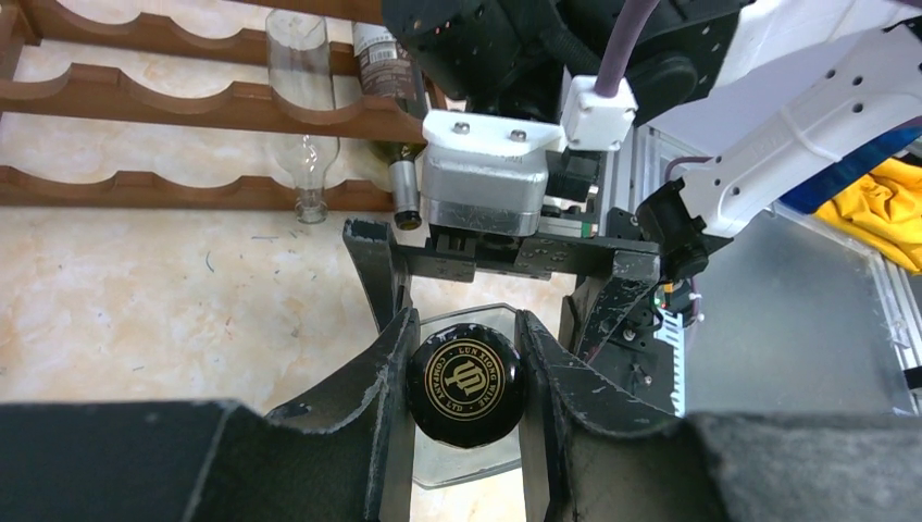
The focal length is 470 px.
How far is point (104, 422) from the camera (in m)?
0.033
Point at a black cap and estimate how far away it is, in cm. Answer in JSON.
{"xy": [465, 374], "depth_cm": 11.5}
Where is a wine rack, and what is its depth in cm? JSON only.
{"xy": [94, 92], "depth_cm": 31.2}
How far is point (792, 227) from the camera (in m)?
0.775
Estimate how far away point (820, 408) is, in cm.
59.7
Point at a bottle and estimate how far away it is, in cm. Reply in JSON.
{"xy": [388, 70], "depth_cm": 50.7}
